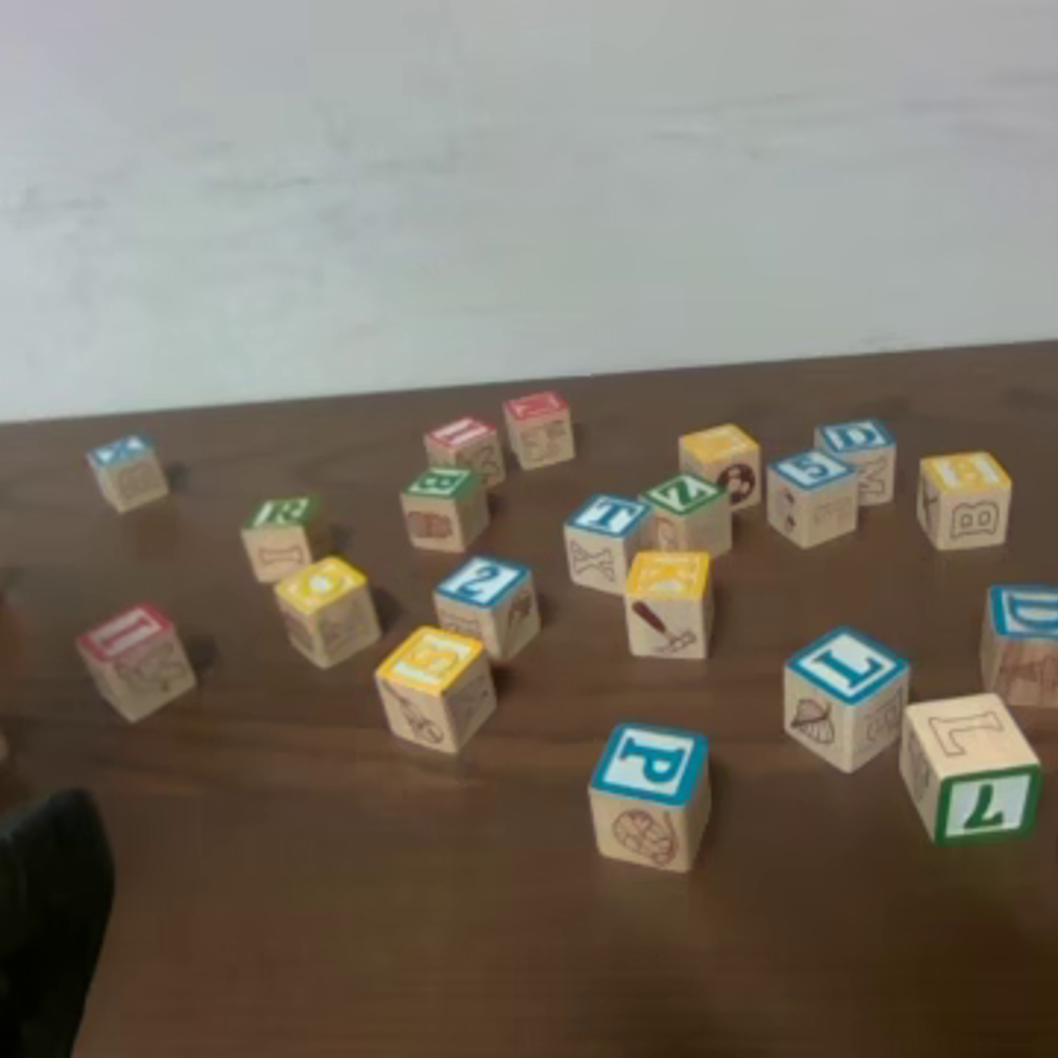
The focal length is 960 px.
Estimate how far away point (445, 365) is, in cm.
63.2
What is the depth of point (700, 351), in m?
0.61
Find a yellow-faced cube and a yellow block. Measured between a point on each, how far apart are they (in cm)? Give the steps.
Yellow-faced cube: at (430, 677), depth ≈ 33.5 cm
Yellow block: at (665, 571), depth ≈ 36.9 cm
Offset across the image ≈ 9.3 cm
Depth offset = 36.9 - 33.5 = 3.4 cm
Total distance = √(offset across the image² + depth offset²) = √(9.3² + 3.4²) = 9.9 cm
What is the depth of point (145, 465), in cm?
53.3
